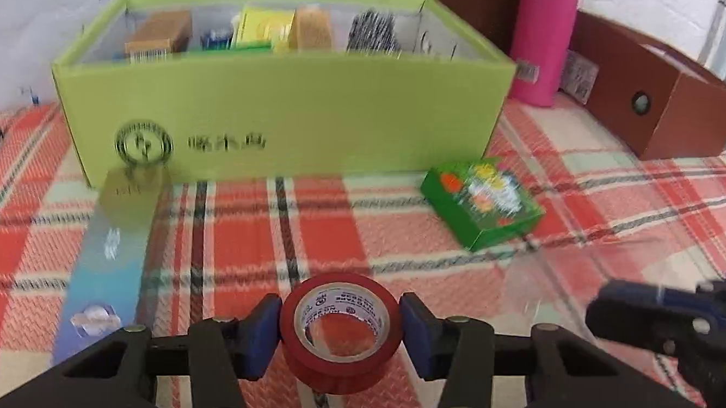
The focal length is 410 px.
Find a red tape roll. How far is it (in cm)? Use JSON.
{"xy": [333, 292], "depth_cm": 14.4}
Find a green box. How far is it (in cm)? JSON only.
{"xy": [217, 116], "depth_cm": 21.4}
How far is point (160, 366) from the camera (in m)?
0.09
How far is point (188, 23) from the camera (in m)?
0.26
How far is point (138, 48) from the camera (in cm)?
21.2
